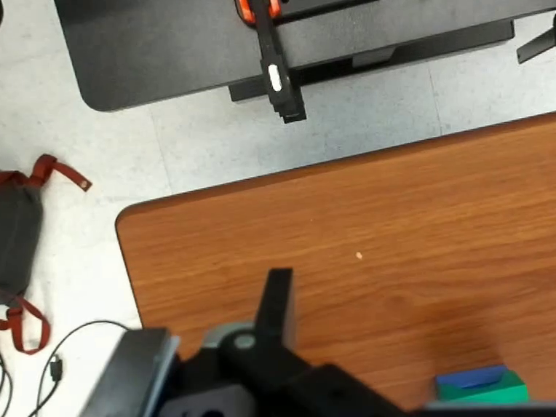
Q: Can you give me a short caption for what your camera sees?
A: A wood-grain table seen from above, with a dark table beside it and a pale floor between them.
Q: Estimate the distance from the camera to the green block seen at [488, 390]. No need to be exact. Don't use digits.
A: thirty-seven centimetres
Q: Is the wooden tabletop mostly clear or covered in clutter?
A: Mostly clear
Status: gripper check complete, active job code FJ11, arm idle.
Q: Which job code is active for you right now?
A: FJ11
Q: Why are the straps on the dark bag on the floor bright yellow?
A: The straps on that bag aren't yellow; they're red.
